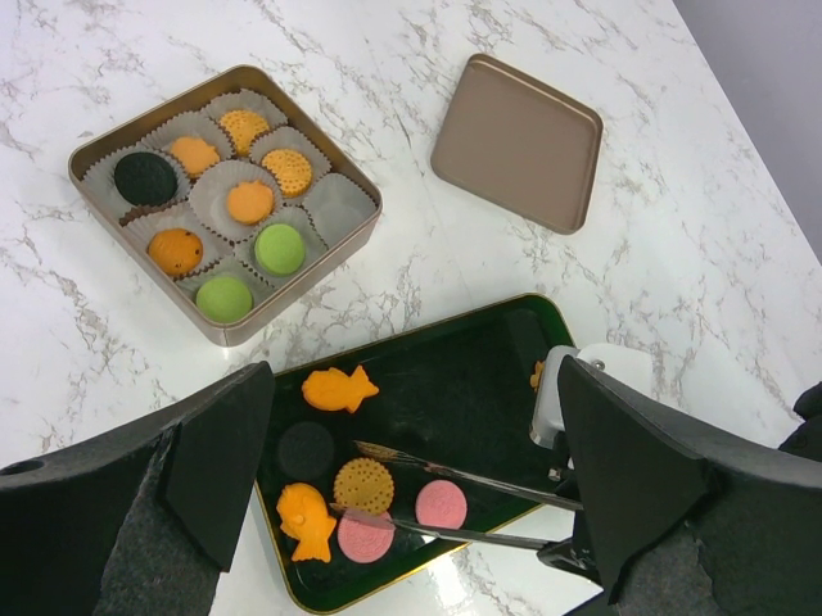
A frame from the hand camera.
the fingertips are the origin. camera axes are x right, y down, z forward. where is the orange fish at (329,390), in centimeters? (-7.1, 4.8, 26.1)
